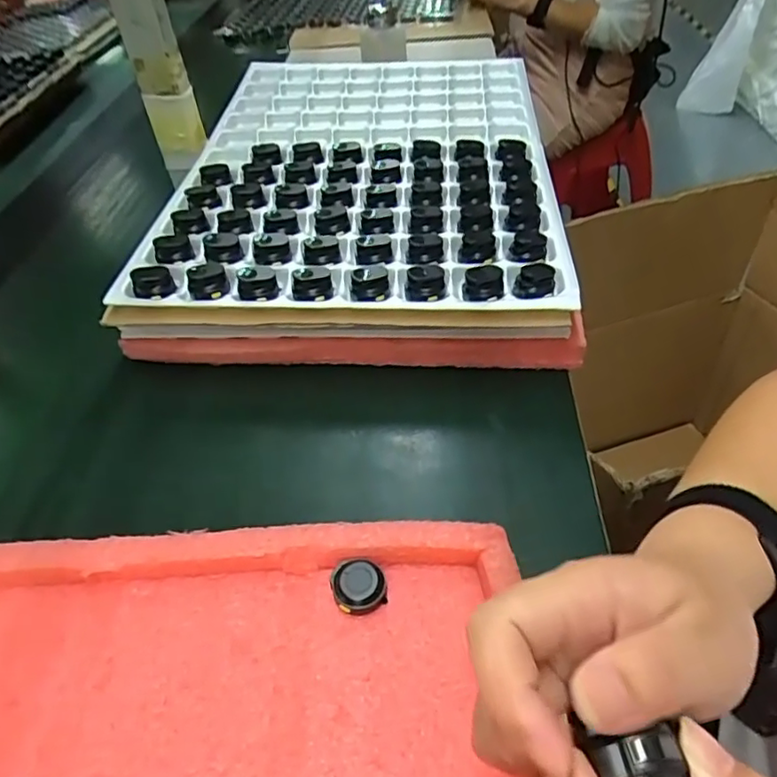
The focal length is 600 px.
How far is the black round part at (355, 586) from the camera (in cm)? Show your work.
Edge pixels: (330, 586), (387, 586)
Real size ~ 3.2 cm
Size in the image = 387 - 330 = 57 px
Distance = focal length * real size / size in the image = 600 * 3.2 / 57 = 33.7 cm
